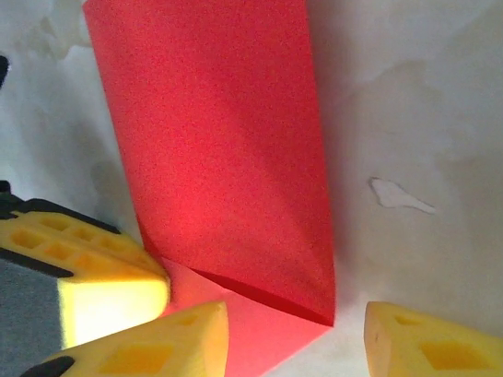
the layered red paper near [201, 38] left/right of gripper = Left.
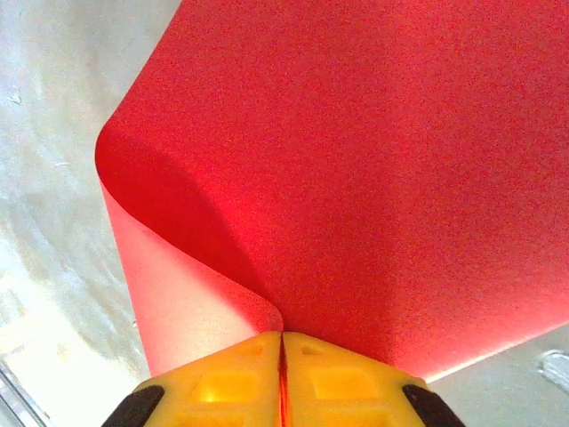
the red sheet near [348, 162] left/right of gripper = Right.
